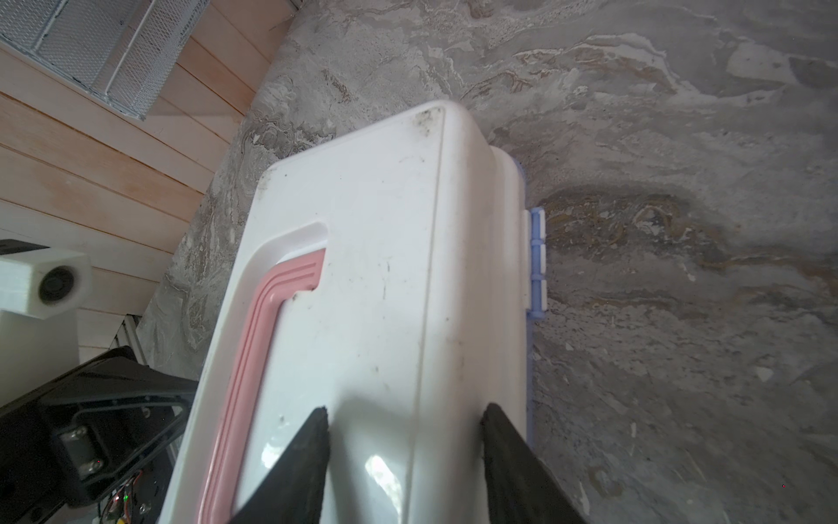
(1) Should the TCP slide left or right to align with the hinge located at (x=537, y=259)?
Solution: right
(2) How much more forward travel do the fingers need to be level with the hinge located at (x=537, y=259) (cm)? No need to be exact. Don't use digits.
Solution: six centimetres
